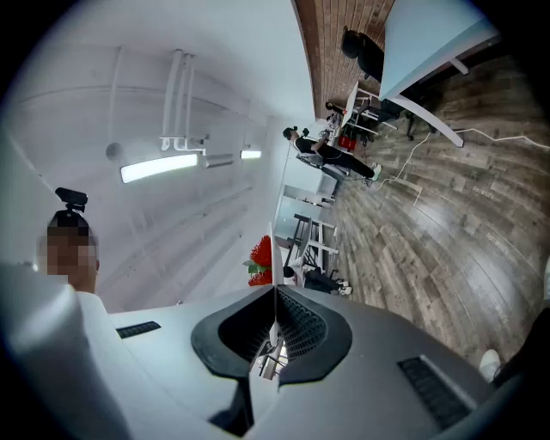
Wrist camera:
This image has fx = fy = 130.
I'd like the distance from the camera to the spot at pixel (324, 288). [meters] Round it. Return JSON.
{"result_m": 1.8}
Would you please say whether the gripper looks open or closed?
The gripper looks closed, as the tips of its jaws appear to meet.
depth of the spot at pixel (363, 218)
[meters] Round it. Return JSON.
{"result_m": 1.9}
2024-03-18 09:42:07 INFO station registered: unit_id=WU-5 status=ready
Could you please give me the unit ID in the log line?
WU-5
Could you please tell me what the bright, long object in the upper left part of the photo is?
It is a lit ceiling light.
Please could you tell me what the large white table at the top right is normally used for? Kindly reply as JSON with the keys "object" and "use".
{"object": "white table", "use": "putting things on or working at"}
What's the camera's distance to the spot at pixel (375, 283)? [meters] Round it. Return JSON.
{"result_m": 1.1}
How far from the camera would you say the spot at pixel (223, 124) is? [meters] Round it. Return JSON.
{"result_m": 2.3}
